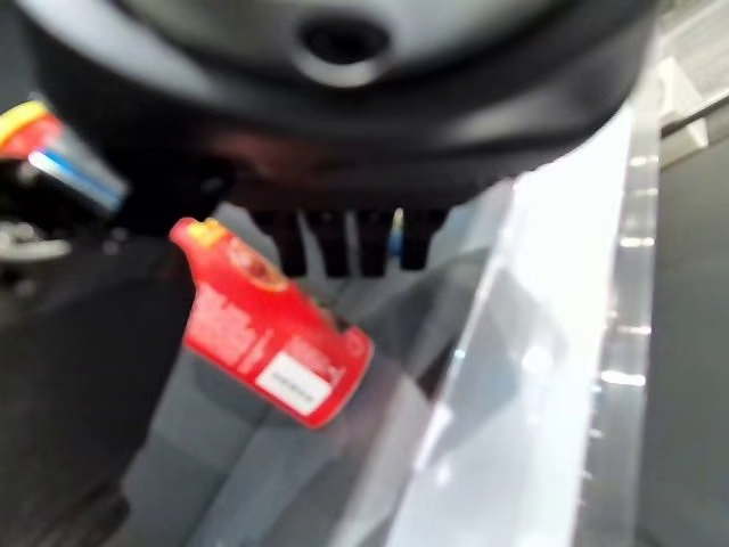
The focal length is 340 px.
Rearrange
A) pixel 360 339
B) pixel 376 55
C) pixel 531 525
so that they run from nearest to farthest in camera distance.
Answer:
pixel 376 55
pixel 531 525
pixel 360 339

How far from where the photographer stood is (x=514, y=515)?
0.299 ft

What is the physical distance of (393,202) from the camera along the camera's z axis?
2.88 inches

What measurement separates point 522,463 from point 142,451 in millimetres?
287

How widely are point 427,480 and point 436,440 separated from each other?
0.012m

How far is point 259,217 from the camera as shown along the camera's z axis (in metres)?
0.097

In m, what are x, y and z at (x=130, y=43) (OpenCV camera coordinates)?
(-0.028, -0.029, 0.041)

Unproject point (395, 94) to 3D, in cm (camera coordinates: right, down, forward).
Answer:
(0.4, -2.6, 4.7)

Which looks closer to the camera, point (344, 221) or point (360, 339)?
point (344, 221)

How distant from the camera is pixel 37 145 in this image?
159 millimetres

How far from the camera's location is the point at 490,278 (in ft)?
0.441

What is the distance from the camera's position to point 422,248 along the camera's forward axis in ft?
0.370

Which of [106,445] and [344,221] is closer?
[106,445]

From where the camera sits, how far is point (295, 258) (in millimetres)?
124

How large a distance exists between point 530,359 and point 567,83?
0.090m

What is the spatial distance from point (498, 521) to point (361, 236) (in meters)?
0.088

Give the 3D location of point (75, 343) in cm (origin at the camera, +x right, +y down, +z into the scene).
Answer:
(-4.3, 0.9, 5.1)

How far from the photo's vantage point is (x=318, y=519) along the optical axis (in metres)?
0.148

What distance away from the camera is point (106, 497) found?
6.7 centimetres

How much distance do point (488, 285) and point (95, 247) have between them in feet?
0.397

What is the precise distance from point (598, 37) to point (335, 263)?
9.3 cm

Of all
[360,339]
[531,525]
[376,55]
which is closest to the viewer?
[376,55]

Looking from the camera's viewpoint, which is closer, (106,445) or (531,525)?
(106,445)
